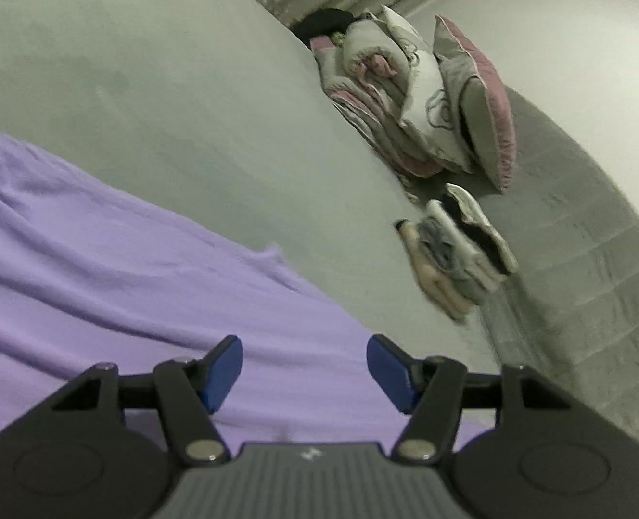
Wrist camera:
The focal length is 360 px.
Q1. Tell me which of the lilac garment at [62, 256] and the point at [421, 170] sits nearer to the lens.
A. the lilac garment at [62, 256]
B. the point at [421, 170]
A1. A

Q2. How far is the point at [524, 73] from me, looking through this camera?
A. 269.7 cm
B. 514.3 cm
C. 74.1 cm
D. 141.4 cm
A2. D

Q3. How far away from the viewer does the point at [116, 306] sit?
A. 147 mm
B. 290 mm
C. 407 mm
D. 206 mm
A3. A

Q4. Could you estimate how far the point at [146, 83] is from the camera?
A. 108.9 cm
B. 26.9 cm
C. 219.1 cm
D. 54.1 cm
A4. B

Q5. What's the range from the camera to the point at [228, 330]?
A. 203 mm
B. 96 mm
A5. A

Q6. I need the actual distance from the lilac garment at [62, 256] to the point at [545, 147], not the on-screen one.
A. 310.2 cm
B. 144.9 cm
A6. B

